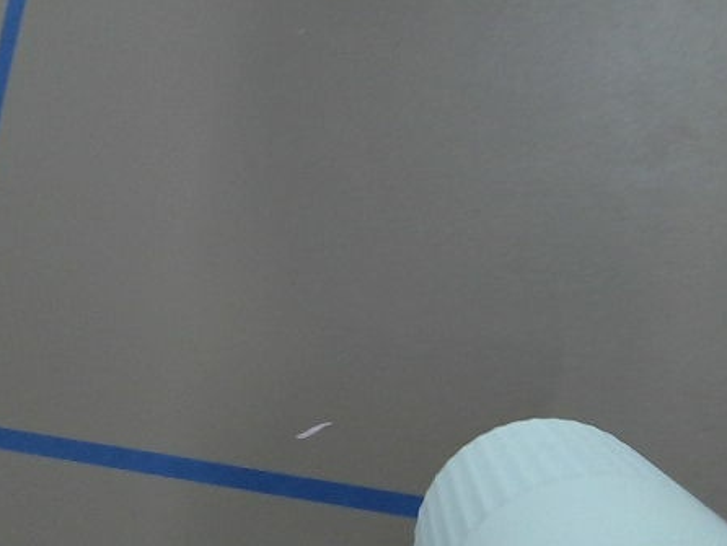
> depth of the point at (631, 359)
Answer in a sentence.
The camera is 313 mm from the point at (631, 359).
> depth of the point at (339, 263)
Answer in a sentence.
The camera is 345 mm from the point at (339, 263).
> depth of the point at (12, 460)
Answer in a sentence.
The camera is 351 mm from the point at (12, 460).
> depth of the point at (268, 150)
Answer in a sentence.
The camera is 359 mm from the point at (268, 150).
